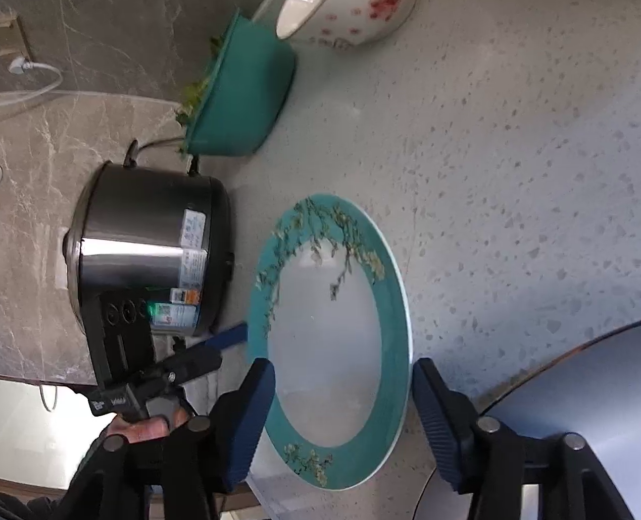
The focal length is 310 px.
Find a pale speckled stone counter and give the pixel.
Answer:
[566,178]

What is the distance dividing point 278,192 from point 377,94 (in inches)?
5.68

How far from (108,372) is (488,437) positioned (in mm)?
257

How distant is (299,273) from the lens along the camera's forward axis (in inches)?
8.81

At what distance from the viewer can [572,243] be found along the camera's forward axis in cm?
7.9

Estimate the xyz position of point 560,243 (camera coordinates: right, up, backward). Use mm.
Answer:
(82, 8, -83)

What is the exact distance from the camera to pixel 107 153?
0.494 metres

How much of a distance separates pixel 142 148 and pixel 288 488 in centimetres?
62.7

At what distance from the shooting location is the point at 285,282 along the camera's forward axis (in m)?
0.241

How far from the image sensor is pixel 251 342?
27.2 cm

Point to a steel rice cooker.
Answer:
[147, 258]

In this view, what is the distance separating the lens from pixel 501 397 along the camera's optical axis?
0.086 meters

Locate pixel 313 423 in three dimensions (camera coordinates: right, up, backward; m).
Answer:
(-0.006, -0.109, -0.185)

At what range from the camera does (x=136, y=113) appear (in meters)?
0.518

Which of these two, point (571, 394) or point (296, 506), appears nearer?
point (571, 394)

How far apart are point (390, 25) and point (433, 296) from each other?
0.587 feet

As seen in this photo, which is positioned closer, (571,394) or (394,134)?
(571,394)

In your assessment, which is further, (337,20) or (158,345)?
(158,345)

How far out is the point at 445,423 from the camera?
0.240 ft
